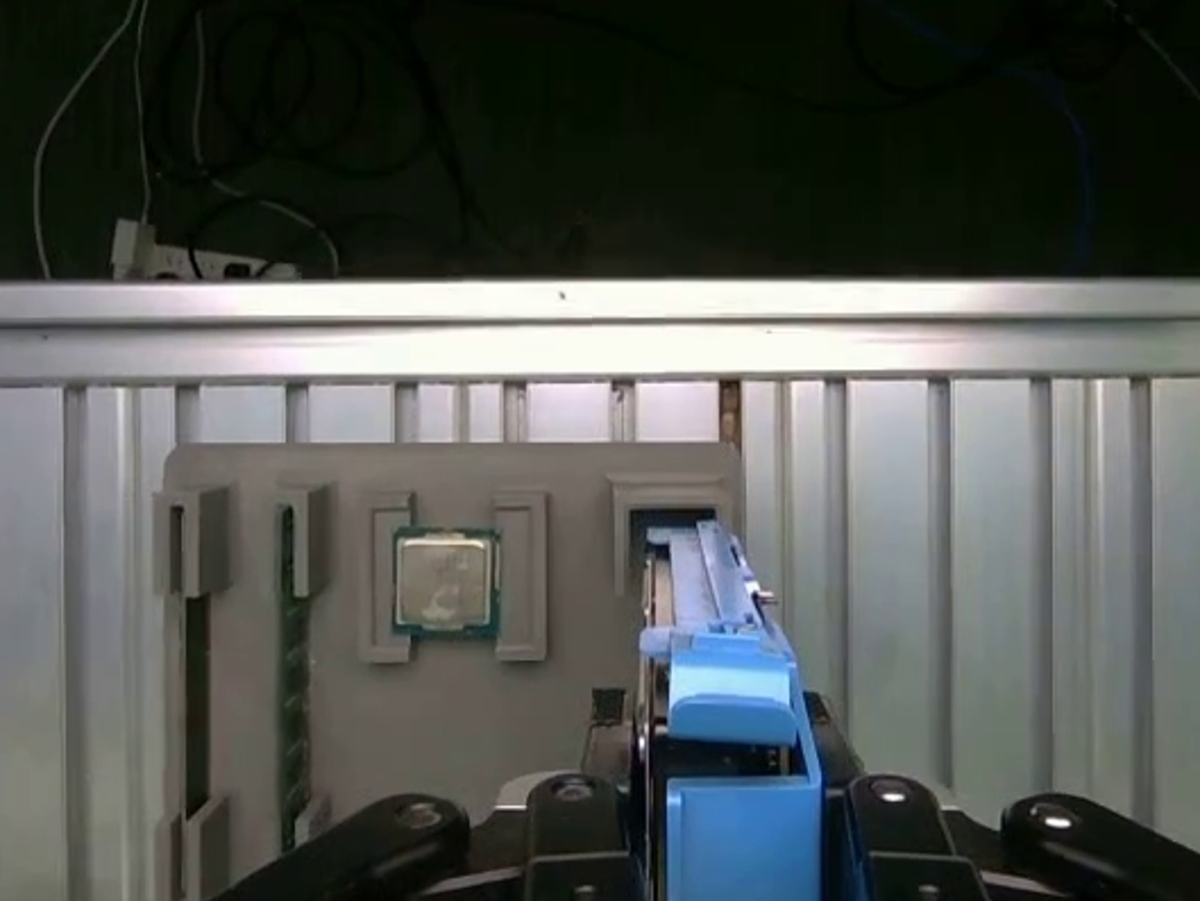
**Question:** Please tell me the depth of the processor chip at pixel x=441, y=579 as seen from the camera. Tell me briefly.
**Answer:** 0.311 metres.

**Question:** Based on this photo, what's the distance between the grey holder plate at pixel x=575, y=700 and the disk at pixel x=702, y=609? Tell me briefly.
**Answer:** Just about 0.167 metres.

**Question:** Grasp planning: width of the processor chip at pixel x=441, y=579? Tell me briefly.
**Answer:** Something like 0.036 metres.

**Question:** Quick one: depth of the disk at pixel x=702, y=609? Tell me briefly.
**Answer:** Depth: 0.179 metres.

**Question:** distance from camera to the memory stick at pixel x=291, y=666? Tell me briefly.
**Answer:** Around 0.304 metres.

